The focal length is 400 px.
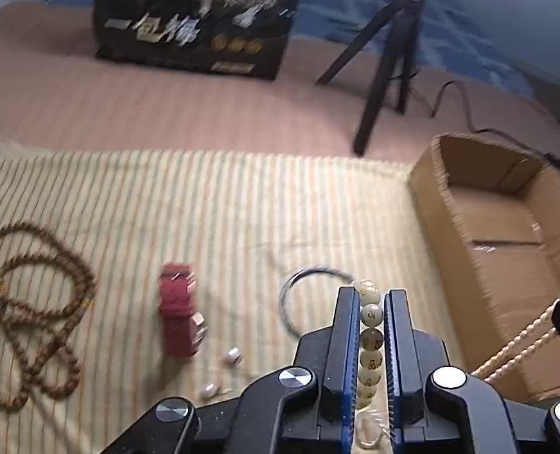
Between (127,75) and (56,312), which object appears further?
(127,75)

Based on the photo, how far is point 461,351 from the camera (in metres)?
0.280

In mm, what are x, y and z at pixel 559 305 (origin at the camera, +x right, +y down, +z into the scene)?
(106, 33, 124)

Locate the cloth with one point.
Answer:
(111, 212)

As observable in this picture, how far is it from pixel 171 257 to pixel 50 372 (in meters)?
0.126

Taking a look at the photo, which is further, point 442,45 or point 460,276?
point 442,45

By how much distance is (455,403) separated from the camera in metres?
0.069

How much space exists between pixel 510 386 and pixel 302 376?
20.8cm

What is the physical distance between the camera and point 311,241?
0.323 m

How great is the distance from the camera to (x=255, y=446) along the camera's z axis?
0.063 metres

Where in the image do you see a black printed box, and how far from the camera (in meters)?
[193,20], 0.388 meters

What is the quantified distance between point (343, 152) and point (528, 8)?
172.9cm

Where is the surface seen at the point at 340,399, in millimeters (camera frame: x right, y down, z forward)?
(11, 36, 77)

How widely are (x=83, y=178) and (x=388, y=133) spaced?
337 millimetres

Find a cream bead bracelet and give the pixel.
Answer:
(371, 340)

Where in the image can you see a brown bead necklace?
(27, 309)

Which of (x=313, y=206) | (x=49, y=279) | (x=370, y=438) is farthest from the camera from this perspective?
(x=313, y=206)

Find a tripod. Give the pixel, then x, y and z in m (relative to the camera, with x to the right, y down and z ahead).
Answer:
[386, 77], at (0.105, -0.154, 0.374)

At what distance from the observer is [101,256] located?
0.900 ft

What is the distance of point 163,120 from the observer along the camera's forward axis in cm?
37.6

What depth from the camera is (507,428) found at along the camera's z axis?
0.189ft

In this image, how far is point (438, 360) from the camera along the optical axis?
0.086 m

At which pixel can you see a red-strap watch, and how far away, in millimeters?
(177, 309), 214 millimeters
